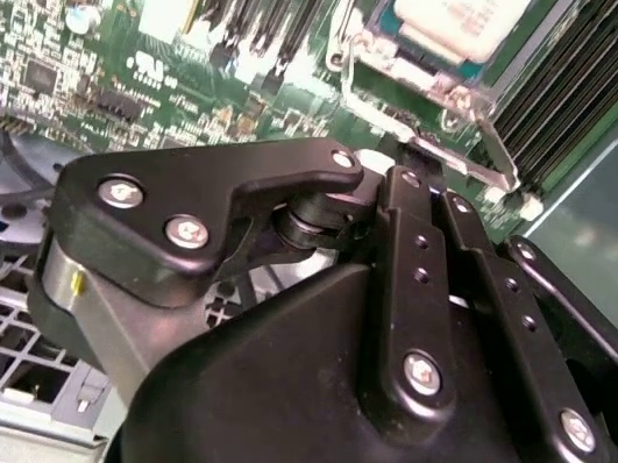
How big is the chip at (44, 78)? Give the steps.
Physical size ~ 1.2 cm
Endpoints: (26, 73), (55, 81)
Apparent size = sqrt((55 - 26)**2 + (81 - 73)**2) = 30 px
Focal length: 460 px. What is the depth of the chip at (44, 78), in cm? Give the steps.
Distance from the camera = focal length * physical size / apparent size = 460 * 1.2 / 30 = 18.4 cm
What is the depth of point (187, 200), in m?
0.076
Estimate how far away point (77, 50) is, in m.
0.182
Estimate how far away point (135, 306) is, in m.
0.068
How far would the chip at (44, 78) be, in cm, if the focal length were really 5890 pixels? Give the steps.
Distance from the camera = focal length * physical size / apparent size = 5890 * 1.2 / 30 = 235.6 cm
